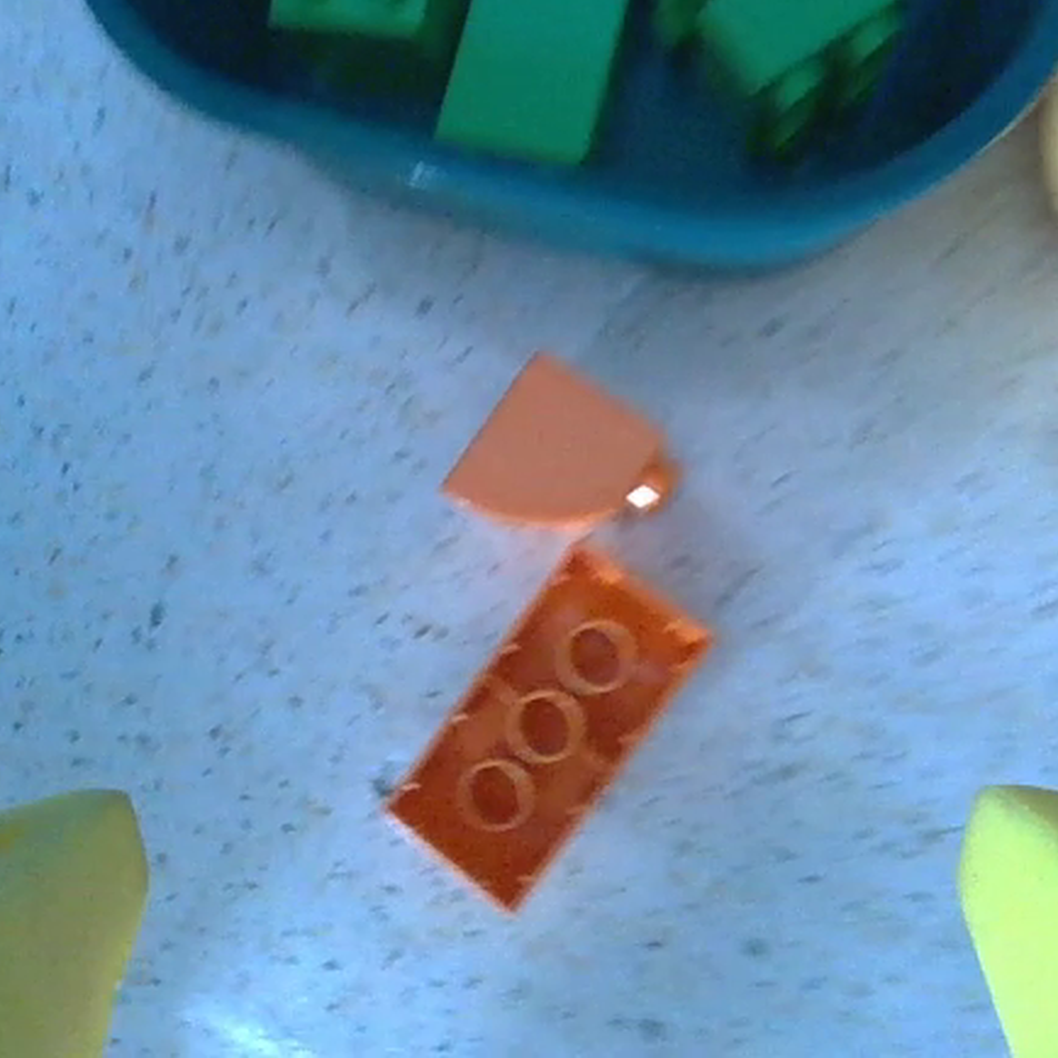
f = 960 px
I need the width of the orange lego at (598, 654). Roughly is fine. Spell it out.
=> thirty-one millimetres
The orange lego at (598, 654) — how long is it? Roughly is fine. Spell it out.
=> sixty-two millimetres
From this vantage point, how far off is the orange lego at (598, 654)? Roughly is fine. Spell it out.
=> one hundred seventy-seven millimetres
